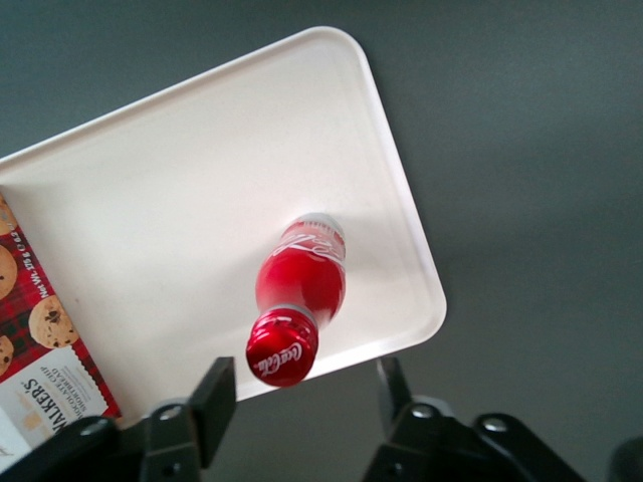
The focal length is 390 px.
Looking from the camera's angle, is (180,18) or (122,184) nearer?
(180,18)

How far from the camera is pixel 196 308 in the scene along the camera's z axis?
13.37 inches

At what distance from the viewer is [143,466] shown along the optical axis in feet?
0.257

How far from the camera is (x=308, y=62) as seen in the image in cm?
29.5

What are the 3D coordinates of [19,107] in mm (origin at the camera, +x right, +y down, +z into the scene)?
(-244, -107, 306)

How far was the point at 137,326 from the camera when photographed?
13.53 inches

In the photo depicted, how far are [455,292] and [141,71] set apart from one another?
0.314 meters

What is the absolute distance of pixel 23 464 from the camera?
86mm

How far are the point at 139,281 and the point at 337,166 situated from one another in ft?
0.647

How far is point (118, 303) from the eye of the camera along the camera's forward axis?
13.34 inches

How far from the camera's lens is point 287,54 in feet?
0.966

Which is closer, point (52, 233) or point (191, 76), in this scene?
point (191, 76)

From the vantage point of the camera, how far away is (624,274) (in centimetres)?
33.0

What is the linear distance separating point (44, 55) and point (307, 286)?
0.935 feet

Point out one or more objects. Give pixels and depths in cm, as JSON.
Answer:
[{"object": "bottle", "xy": [298, 302], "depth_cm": 18.8}, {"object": "tray", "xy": [171, 181], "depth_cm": 31.6}]

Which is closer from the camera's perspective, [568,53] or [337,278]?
[337,278]

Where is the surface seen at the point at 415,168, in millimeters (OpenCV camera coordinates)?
(72, -60, 313)

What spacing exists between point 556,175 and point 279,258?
0.241 m
